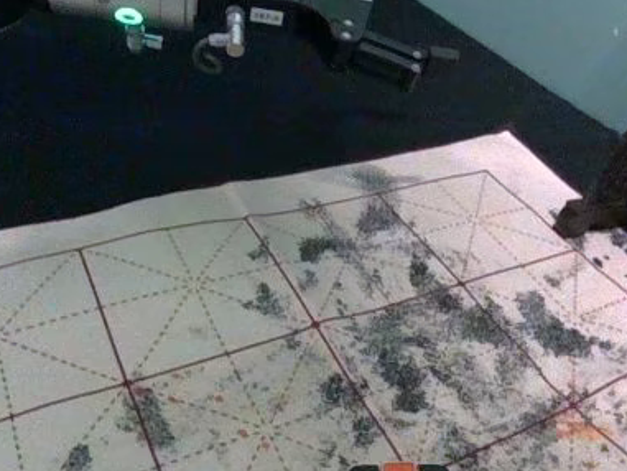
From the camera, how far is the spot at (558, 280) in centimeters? ~39.7 cm
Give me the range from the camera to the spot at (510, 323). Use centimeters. ~36.4 cm
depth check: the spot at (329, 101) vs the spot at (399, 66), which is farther the spot at (329, 101)
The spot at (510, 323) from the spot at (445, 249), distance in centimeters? ~7.1 cm
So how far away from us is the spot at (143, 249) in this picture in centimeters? ~38.4 cm
